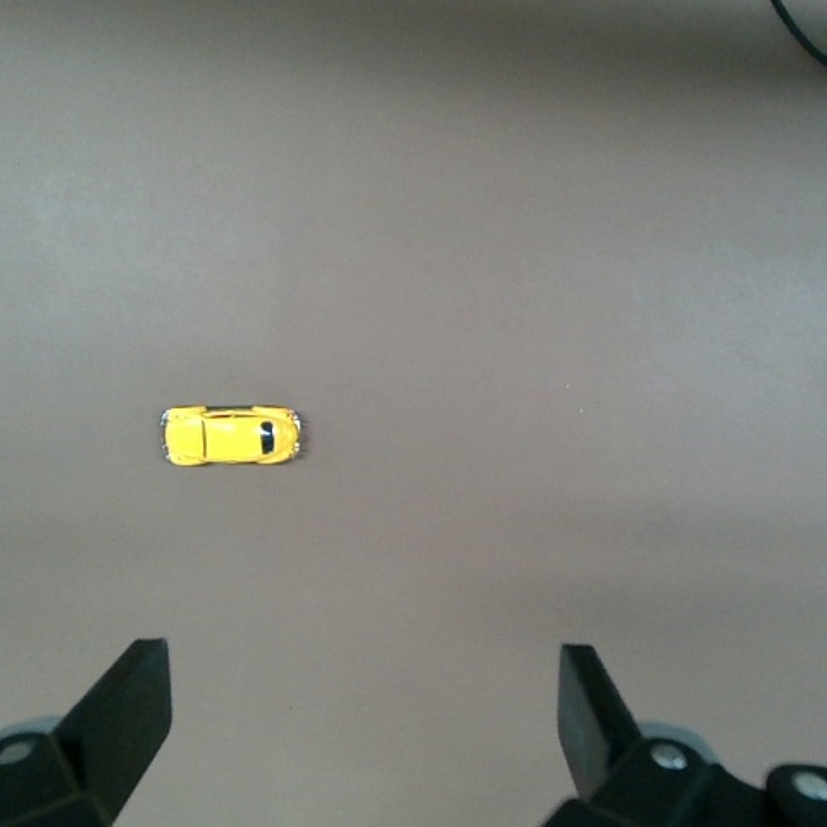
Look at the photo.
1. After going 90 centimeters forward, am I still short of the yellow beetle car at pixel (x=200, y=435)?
nope
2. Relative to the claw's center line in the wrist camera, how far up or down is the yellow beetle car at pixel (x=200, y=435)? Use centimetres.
0.3 centimeters up
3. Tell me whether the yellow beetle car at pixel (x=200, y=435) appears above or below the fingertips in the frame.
above
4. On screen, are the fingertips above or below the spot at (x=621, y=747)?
above
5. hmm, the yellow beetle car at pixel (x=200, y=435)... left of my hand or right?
left
